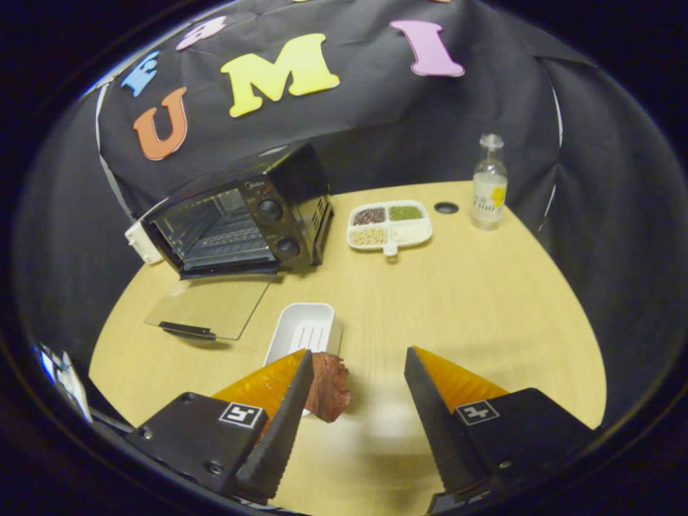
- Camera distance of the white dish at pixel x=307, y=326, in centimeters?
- approx. 29.4 centimeters
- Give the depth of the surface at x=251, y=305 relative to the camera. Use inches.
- approx. 14.3 inches
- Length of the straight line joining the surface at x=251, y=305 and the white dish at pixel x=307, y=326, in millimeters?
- approx. 128 millimeters
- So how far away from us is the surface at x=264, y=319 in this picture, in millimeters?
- approx. 333 millimeters
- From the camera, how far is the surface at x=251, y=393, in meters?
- approx. 0.085 meters
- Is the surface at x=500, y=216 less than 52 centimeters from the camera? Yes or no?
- yes
